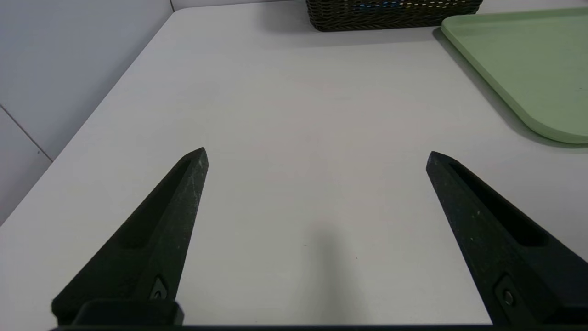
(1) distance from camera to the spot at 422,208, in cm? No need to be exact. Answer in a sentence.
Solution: It's roughly 21 cm from the lens.
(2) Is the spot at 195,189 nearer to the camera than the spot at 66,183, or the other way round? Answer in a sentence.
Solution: That would be the spot at 195,189.
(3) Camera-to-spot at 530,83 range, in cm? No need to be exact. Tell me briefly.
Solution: Estimated at 30 cm.
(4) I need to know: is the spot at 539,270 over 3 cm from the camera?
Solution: yes
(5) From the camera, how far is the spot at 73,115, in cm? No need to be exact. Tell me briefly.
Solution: 31 cm, roughly.
